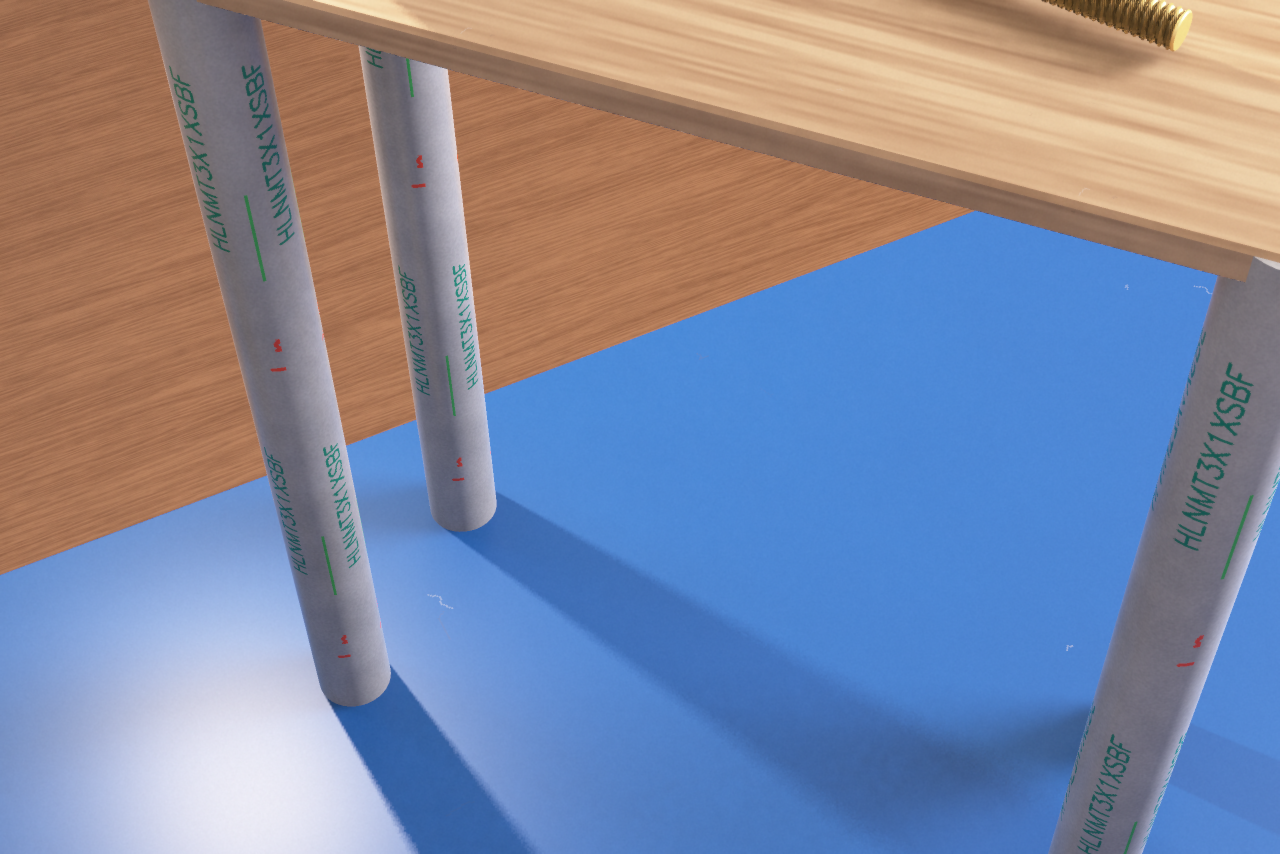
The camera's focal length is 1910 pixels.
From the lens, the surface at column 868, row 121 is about 0.335 m away.
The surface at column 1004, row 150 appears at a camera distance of 0.329 m.
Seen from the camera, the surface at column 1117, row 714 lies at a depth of 0.412 m.
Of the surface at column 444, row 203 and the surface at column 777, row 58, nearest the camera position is the surface at column 777, row 58.
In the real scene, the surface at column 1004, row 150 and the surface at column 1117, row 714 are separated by 0.144 m, point to point.
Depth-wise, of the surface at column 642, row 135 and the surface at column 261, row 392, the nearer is the surface at column 261, row 392.
